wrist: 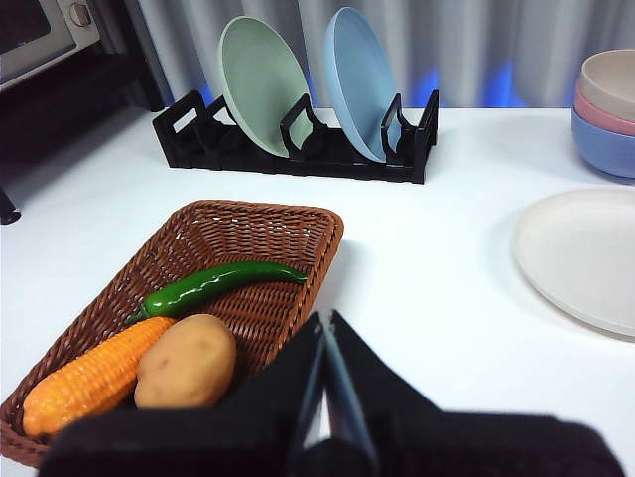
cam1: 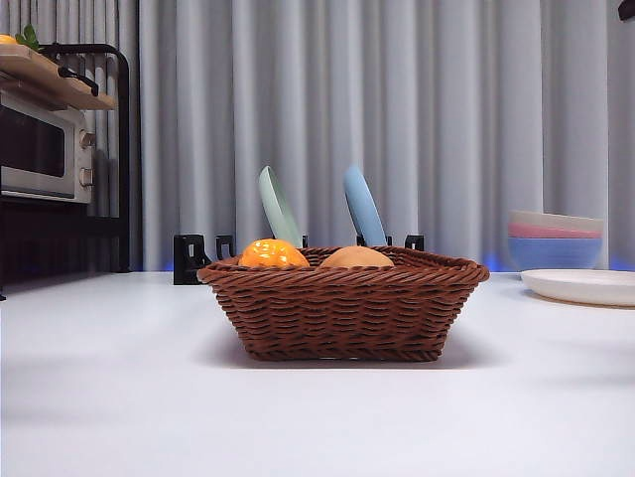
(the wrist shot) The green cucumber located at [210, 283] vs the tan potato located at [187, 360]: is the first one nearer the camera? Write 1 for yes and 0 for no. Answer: 0
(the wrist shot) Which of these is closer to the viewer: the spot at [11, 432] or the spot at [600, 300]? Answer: The spot at [11, 432]
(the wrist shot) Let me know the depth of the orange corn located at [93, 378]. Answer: 32.7 cm
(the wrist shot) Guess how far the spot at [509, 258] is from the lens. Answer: 47.3 cm
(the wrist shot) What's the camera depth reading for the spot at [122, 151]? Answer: 79.7 cm
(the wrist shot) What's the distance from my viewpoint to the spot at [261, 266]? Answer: 45.4 cm
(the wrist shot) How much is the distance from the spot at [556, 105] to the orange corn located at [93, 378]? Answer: 73.9 cm
